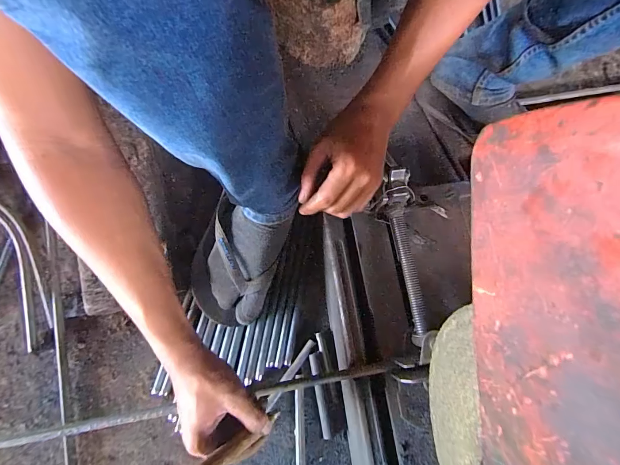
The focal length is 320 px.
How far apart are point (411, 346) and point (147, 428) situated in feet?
1.190

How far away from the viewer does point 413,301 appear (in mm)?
394

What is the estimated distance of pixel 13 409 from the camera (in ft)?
1.427

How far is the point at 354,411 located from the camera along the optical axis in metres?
0.400

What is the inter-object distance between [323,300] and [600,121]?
430mm

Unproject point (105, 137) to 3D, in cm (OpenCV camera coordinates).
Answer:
(-19.3, -9.0, 30.4)

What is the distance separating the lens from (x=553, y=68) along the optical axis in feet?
1.423

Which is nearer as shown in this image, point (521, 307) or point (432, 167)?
point (521, 307)

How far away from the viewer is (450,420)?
0.716 feet

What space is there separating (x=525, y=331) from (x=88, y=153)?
341mm

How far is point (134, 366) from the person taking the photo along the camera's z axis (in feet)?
1.488

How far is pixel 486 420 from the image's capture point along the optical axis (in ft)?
0.422

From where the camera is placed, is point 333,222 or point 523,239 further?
point 333,222

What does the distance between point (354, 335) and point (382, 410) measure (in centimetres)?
9.1

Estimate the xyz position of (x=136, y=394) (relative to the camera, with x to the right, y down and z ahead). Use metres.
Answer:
(-0.238, 0.222, 0.442)

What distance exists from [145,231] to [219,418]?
0.198m

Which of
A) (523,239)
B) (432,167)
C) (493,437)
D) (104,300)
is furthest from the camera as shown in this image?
(432,167)

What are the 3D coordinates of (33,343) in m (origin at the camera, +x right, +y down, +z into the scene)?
(-0.387, 0.156, 0.452)

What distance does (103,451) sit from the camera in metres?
0.422

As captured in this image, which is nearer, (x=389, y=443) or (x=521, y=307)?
(x=521, y=307)

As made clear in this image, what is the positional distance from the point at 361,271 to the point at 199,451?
267 millimetres

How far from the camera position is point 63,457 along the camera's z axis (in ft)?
1.379

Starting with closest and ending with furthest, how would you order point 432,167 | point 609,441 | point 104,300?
point 609,441 → point 104,300 → point 432,167
